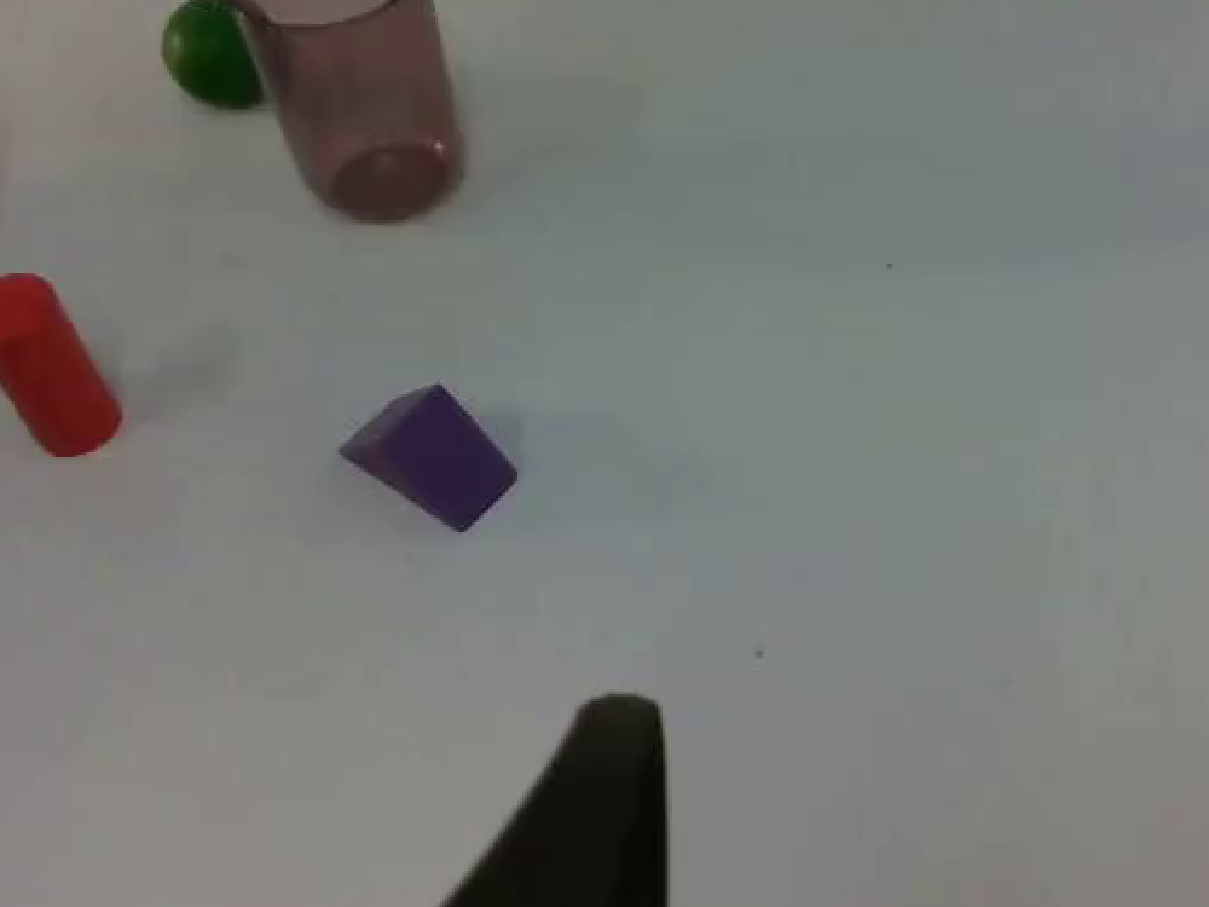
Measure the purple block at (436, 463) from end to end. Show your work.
True size ≈ 4.6 cm
Edge pixels: (383, 411), (484, 511)
Size in the image = √((484 - 383)² + (511 - 411)²) = 142 px
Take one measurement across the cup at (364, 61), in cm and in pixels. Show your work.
True size ≈ 6.1 cm
Edge pixels: (274, 98), (438, 32)
Size in the image = √((438 - 274)² + (98 - 32)²) = 177 px
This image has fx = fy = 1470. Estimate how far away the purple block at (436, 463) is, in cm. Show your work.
Distance from the camera = focal length · true size / size in the image = 1470 · 4.6 / 142 = 47.6 cm
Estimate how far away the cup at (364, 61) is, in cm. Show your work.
Distance from the camera = focal length · true size / size in the image = 1470 · 6.1 / 177 = 50.7 cm
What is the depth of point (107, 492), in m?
0.49
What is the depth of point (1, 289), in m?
0.47
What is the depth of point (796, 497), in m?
0.48
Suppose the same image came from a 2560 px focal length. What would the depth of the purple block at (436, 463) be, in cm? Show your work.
Distance from the camera = focal length · true size / size in the image = 2560 · 4.6 / 142 = 82.9 cm
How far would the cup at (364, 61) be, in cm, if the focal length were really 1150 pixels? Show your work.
Distance from the camera = focal length · true size / size in the image = 1150 · 6.1 / 177 = 39.6 cm
